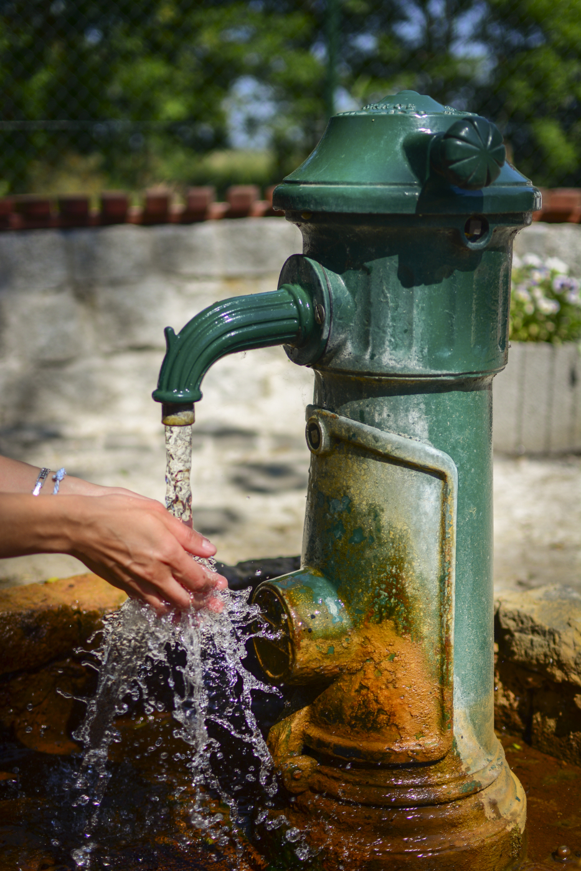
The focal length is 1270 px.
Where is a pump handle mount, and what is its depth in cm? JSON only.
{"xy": [468, 153], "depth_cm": 117.7}
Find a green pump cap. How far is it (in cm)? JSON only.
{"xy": [409, 163], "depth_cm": 123.3}
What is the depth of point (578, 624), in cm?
151.4
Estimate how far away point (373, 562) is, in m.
1.30
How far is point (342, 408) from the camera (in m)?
1.32
